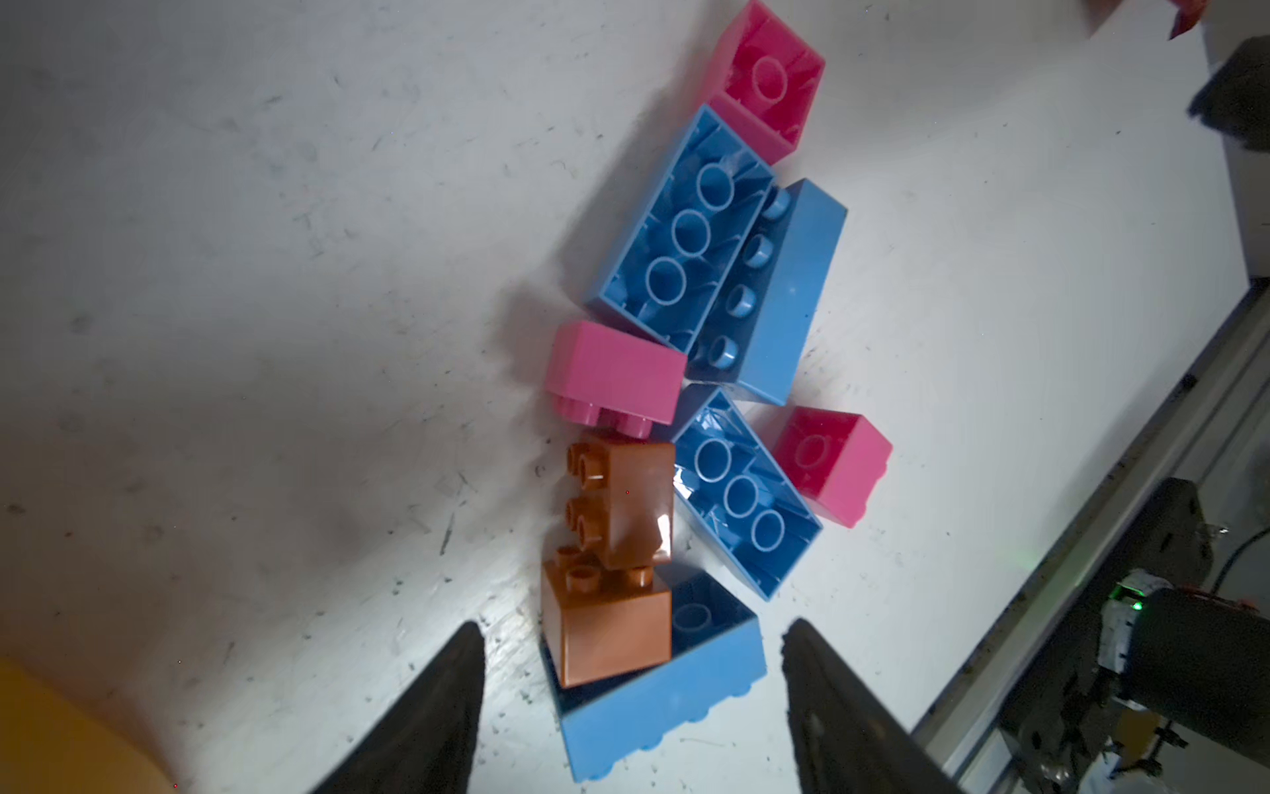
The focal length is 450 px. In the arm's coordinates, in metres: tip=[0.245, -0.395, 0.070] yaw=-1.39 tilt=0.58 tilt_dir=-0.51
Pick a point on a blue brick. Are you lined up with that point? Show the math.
Blue brick: pixel (747, 508)
Spot straight below the gripper: (590, 581)
Offset right in the picture ≈ 0.054 m
Offset up in the picture ≈ 0.011 m
Picture right, in the arm's axes = (cos(yaw), sin(yaw)) = (cos(-1.39), sin(-1.39)) = (0.180, -0.984)
Picture up, in the arm's axes = (-sin(yaw), cos(yaw)) = (0.984, 0.180)
Move = offset right × picture right + offset up × picture up = 0.054 × (0.180, -0.984) + 0.011 × (0.984, 0.180) = (0.021, -0.051) m
Goal = tip + move = (0.245, -0.395) + (0.021, -0.051) = (0.266, -0.446) m
Length of the move = √(0.021² + (-0.051)²) = 0.055 m
Lined up (within 0.02 m)? 0.055 ≥ 0.02, so no
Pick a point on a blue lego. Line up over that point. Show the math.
Blue lego: pixel (751, 340)
Spot straight below the gripper: (590, 581)
Offset right in the picture ≈ 0.048 m
Offset up in the picture ≈ 0.062 m
Picture right, in the arm's axes = (cos(yaw), sin(yaw)) = (cos(-1.39), sin(-1.39)) = (0.180, -0.984)
Picture up, in the arm's axes = (-sin(yaw), cos(yaw)) = (0.984, 0.180)
Move = offset right × picture right + offset up × picture up = 0.048 × (0.180, -0.984) + 0.062 × (0.984, 0.180) = (0.070, -0.036) m
Goal = tip + move = (0.245, -0.395) + (0.070, -0.036) = (0.315, -0.431) m
Length of the move = √(0.070² + (-0.036)²) = 0.079 m
Lined up before the move (within 0.02 m)? 0.079 ≥ 0.02, so no
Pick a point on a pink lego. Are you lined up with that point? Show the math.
Pink lego: pixel (831, 453)
Spot straight below the gripper: (590, 581)
Offset right in the picture ≈ 0.084 m
Offset up in the picture ≈ 0.027 m
Picture right, in the arm's axes = (cos(yaw), sin(yaw)) = (cos(-1.39), sin(-1.39)) = (0.180, -0.984)
Picture up, in the arm's axes = (-sin(yaw), cos(yaw)) = (0.984, 0.180)
Move = offset right × picture right + offset up × picture up = 0.084 × (0.180, -0.984) + 0.027 × (0.984, 0.180) = (0.042, -0.078) m
Goal = tip + move = (0.245, -0.395) + (0.042, -0.078) = (0.287, -0.473) m
Length of the move = √(0.042² + (-0.078)²) = 0.089 m
Lined up (within 0.02 m)? 0.089 ≥ 0.02, so no
